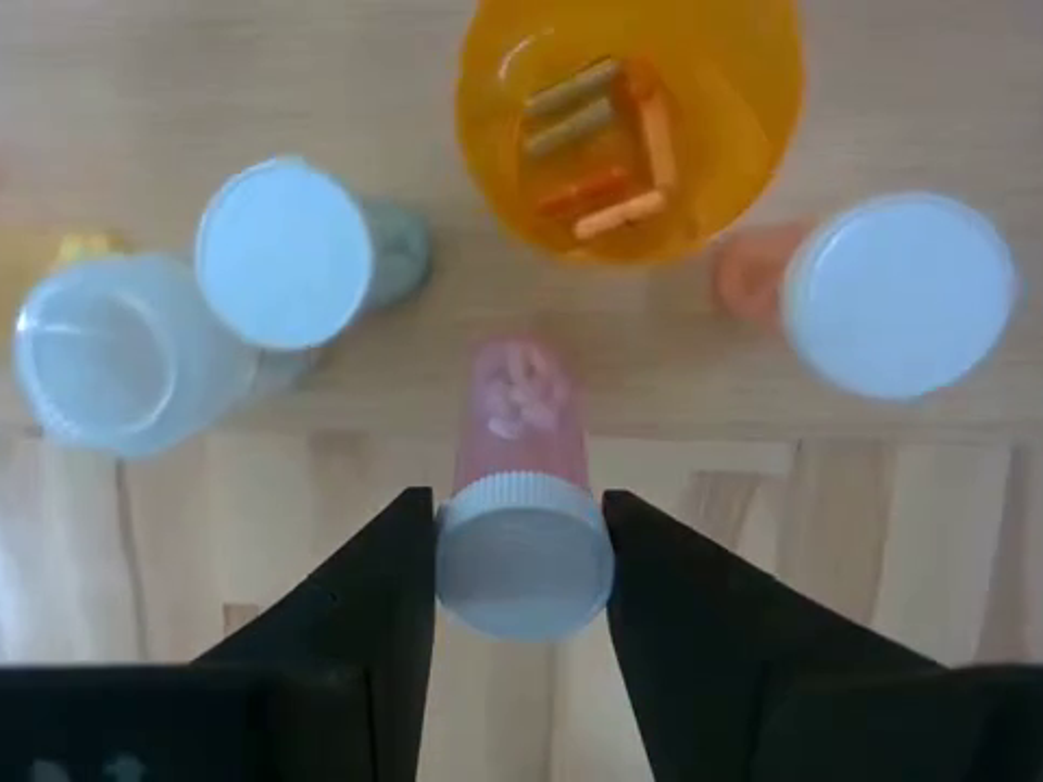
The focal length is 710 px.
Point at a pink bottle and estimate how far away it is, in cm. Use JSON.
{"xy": [524, 561], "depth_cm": 9.3}
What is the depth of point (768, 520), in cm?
30.5
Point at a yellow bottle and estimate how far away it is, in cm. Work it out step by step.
Position in the image: (698, 53)
Edges: (459, 132), (792, 132)
Size in the image = 792 - 459 = 333 px
True size ≈ 4.0 cm
Depth = focal length × true size / size in the image = 710 × 4.0 / 333 = 8.5 cm
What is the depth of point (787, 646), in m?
0.061
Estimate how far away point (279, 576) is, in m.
0.347
